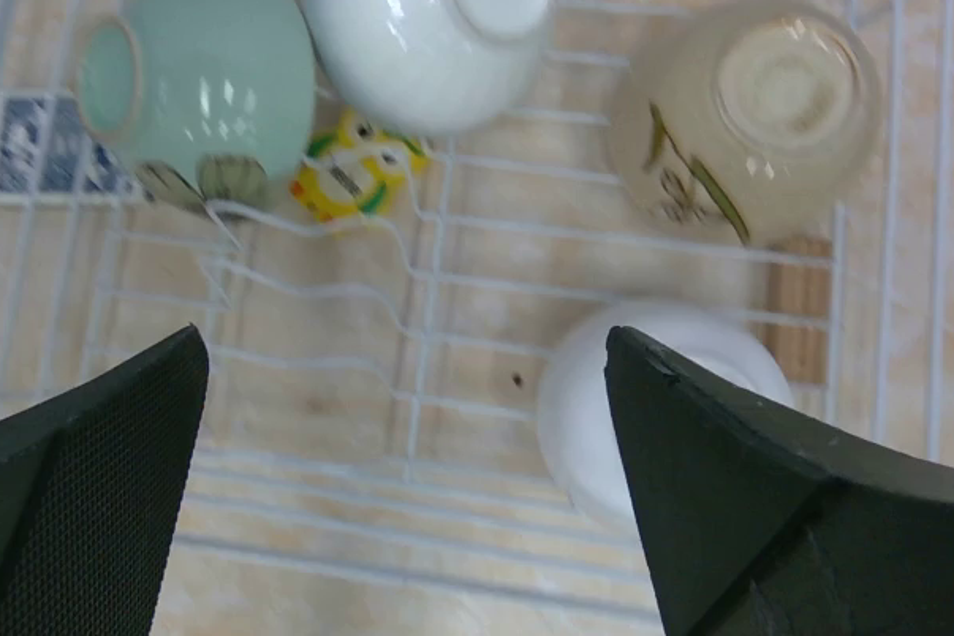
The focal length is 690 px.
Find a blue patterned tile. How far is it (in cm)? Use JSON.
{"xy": [57, 147], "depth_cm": 37.3}
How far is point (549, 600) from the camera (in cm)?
33.3
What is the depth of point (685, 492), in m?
0.106
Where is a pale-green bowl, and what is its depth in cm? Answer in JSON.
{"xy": [201, 73], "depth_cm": 27.1}
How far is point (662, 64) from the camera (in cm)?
29.7
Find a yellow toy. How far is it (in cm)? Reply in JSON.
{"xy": [358, 168], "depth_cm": 35.7}
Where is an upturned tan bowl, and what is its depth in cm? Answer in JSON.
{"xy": [744, 114], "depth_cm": 27.3}
